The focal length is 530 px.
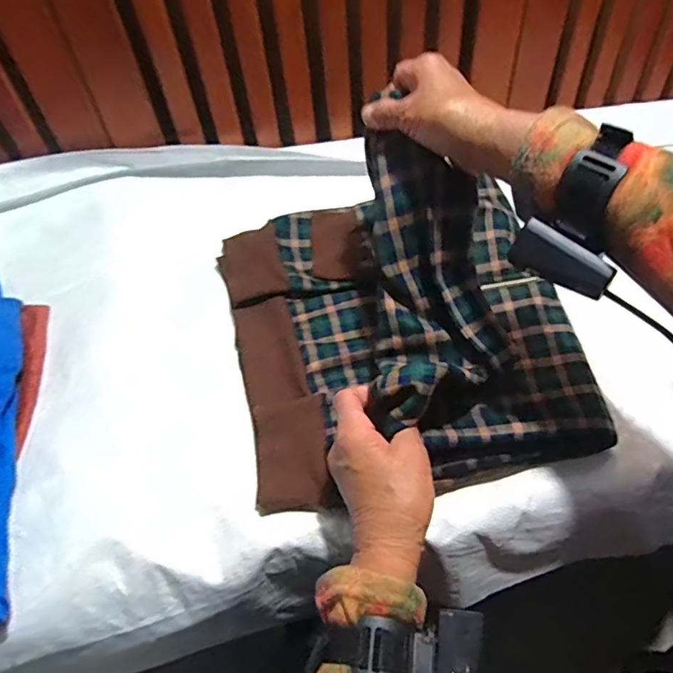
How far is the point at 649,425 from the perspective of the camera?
1.512 ft

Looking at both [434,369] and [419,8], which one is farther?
[419,8]

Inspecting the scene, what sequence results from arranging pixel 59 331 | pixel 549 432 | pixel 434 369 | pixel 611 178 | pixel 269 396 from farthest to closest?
pixel 59 331 > pixel 269 396 > pixel 549 432 > pixel 434 369 > pixel 611 178

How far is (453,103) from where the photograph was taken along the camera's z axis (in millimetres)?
372

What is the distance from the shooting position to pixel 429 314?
45.4cm

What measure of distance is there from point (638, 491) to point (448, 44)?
511 mm

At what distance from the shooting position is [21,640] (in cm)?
41.3

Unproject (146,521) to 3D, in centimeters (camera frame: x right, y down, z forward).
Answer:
(-14.9, 14.9, 44.3)

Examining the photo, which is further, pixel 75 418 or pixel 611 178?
pixel 75 418

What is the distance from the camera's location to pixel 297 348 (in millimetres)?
520

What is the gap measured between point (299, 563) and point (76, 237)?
1.400 ft

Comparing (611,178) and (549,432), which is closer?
(611,178)

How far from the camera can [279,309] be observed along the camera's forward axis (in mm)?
549

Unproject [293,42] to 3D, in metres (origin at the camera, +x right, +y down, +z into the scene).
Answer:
(-0.042, -0.318, 0.588)

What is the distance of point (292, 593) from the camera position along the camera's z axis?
46.1 cm

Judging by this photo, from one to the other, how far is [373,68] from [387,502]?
0.492 metres

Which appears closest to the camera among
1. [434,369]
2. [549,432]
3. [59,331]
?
[434,369]

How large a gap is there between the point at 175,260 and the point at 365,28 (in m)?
0.325

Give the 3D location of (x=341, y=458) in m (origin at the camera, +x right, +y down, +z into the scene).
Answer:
(0.006, 0.086, 0.371)

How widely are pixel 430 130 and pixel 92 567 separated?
0.416 m

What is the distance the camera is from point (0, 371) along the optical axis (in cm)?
51.0

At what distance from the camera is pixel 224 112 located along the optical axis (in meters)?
0.640

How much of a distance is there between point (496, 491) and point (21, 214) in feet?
1.947
